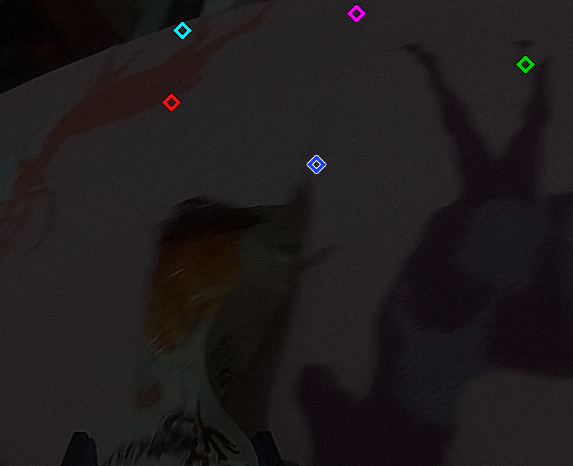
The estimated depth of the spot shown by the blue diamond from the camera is 185 millimeters.
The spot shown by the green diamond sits 168 millimeters from the camera.
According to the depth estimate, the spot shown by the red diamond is 265 millimeters from the camera.
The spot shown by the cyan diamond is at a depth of 327 millimeters.
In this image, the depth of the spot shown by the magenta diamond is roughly 235 millimeters.
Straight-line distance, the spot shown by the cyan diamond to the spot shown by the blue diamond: 199 millimeters.
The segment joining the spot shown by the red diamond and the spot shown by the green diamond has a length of 181 millimeters.
